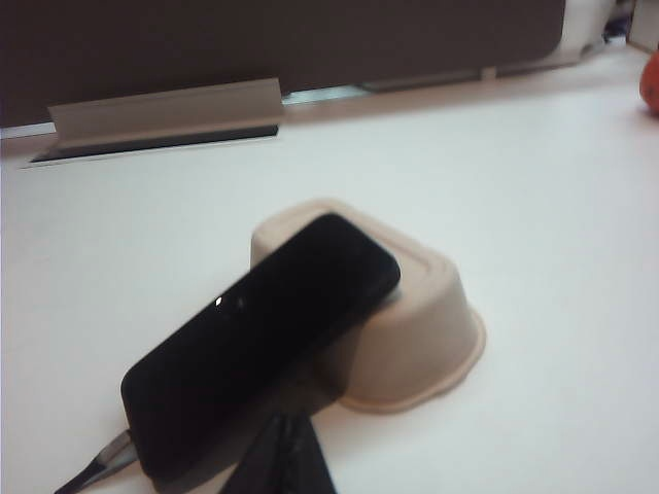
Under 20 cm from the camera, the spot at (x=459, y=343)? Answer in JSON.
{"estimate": false}
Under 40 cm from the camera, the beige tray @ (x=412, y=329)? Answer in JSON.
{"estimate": true}
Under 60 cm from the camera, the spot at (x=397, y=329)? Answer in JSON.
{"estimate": true}
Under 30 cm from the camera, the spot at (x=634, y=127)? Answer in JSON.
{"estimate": false}
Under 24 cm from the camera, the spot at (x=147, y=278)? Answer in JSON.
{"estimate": false}
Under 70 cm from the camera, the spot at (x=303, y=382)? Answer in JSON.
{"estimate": true}
